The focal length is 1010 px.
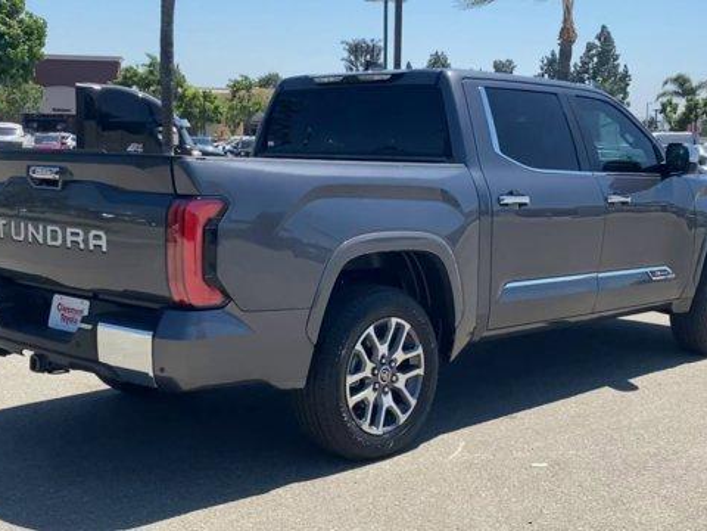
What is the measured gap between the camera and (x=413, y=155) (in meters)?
5.63

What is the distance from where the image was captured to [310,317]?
447 centimetres

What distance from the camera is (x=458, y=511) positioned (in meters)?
4.26

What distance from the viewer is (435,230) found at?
499cm

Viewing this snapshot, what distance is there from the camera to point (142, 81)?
209ft

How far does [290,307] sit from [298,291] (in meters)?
0.08

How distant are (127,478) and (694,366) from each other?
4244 millimetres

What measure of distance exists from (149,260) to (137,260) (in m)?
0.08

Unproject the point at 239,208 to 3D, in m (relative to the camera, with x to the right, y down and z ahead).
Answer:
(-0.47, -0.23, 4.17)

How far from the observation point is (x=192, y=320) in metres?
4.07

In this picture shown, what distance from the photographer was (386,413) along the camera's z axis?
4933 millimetres

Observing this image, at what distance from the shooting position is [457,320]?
17.1 feet

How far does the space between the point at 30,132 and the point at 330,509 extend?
163ft

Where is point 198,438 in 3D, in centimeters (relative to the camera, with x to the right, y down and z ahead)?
(-82, 91, 531)

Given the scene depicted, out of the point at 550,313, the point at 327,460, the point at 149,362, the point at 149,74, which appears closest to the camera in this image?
the point at 149,362

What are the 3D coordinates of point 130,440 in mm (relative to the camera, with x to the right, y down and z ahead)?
(-1164, 911, 5257)

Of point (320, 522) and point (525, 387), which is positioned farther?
point (525, 387)

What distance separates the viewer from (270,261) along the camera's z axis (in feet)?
14.0

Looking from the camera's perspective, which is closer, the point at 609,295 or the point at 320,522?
the point at 320,522

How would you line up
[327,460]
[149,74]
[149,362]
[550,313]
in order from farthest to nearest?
1. [149,74]
2. [550,313]
3. [327,460]
4. [149,362]

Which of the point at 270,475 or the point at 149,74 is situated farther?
the point at 149,74

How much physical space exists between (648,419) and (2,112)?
62662mm

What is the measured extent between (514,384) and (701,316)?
1648 millimetres
